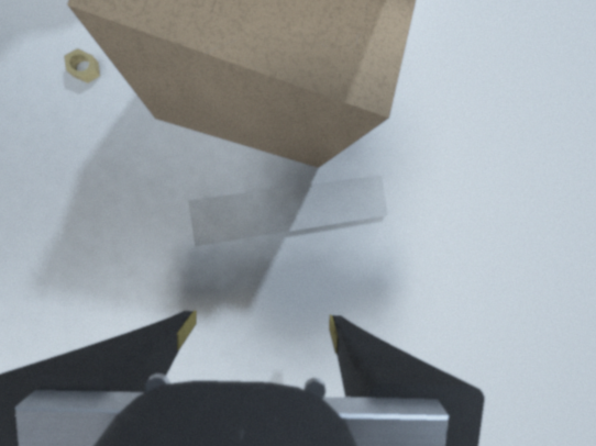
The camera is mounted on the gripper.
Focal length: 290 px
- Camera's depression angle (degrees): 78°
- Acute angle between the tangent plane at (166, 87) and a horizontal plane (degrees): 90°
